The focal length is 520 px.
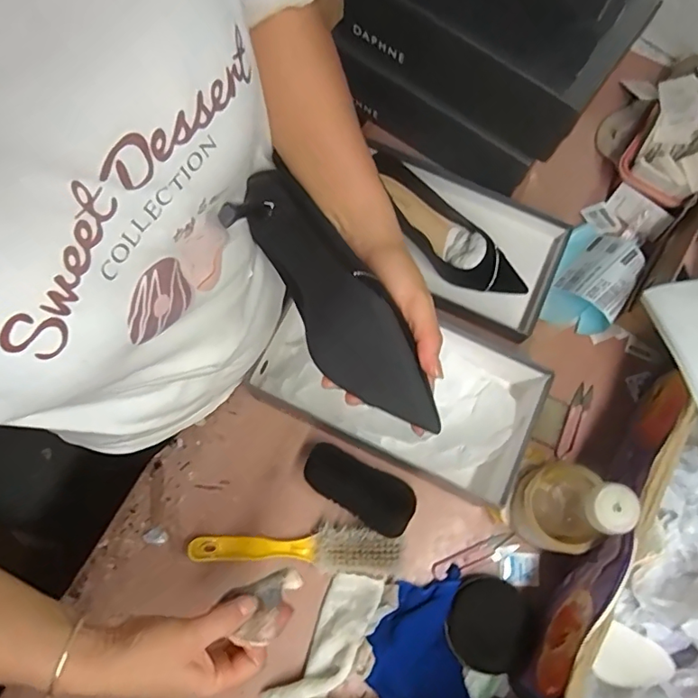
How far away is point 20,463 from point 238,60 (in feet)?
4.033

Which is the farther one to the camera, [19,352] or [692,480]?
[692,480]

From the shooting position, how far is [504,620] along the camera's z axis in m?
0.534

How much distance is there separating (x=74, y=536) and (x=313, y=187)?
1094 mm

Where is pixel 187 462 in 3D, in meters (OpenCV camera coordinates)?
(-0.186, 0.131, 0.602)

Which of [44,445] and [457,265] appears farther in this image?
[44,445]

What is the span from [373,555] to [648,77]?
780 millimetres

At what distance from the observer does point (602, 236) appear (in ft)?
2.236

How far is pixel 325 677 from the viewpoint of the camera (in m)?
0.517

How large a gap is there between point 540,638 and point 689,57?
794 mm

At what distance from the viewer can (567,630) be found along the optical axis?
0.487 meters

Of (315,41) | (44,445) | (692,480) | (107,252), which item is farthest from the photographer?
(44,445)

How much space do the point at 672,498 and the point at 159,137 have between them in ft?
1.731

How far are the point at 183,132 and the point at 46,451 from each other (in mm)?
1245

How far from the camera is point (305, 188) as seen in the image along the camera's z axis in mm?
409

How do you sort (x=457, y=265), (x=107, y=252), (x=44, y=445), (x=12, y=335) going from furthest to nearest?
(x=44, y=445), (x=457, y=265), (x=107, y=252), (x=12, y=335)

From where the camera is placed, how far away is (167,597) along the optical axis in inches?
21.66

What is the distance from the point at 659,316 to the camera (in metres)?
0.537

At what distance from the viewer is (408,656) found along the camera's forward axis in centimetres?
53.5

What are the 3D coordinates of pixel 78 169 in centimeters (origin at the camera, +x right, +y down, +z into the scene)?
(-11.6, -7.6, 22.9)

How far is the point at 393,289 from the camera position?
0.375 m

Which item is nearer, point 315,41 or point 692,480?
point 315,41

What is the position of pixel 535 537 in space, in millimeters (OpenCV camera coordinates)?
(195, 197, 538)
